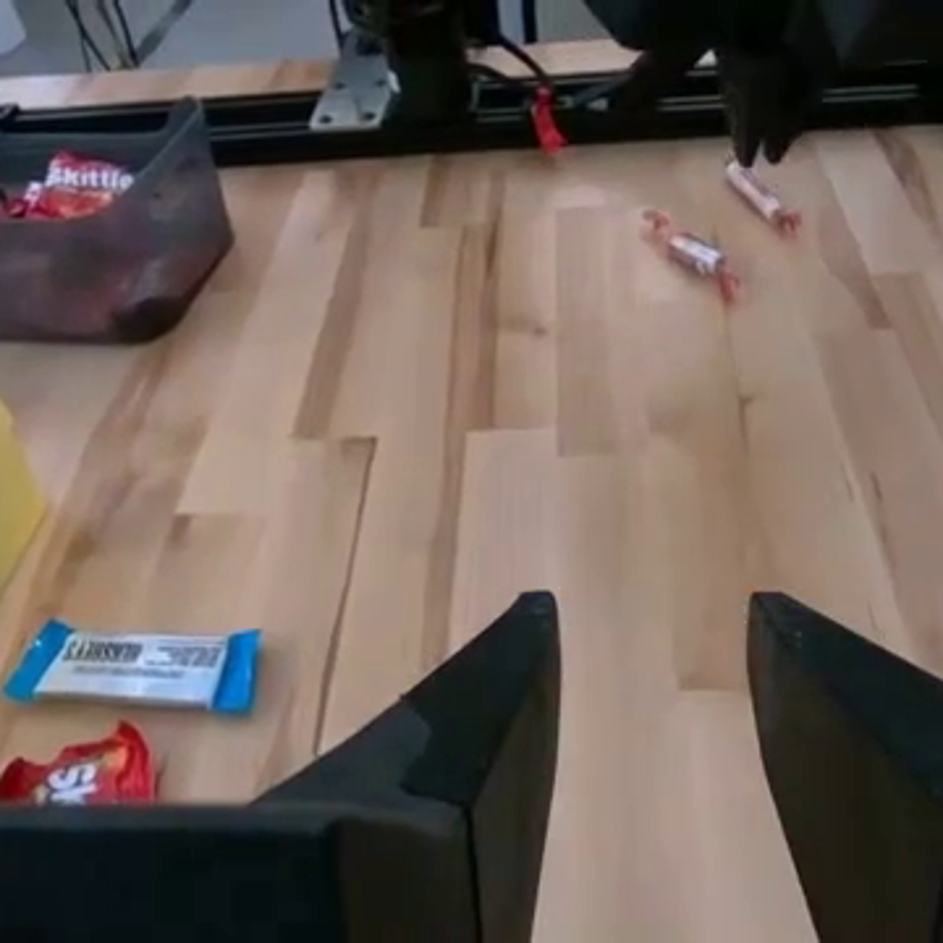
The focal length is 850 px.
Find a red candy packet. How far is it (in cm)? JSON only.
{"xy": [95, 774], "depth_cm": 29.3}
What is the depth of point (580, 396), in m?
0.42
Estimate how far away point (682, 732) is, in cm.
30.2
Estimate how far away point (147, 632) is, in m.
0.34
